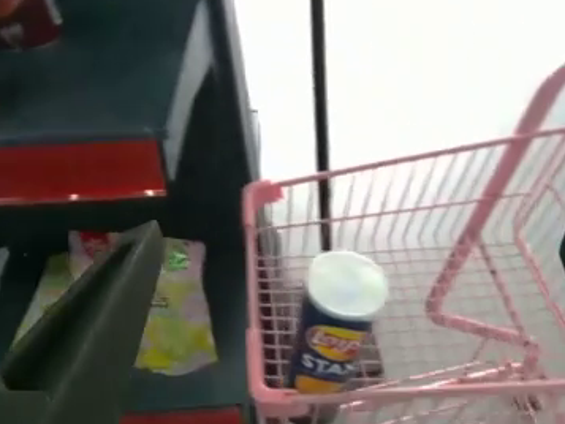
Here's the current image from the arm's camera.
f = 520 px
What gripper opening do I need for the white lid located at <347, 282>? Tell me briefly.

The white lid located at <347, 282>: about 68 millimeters.

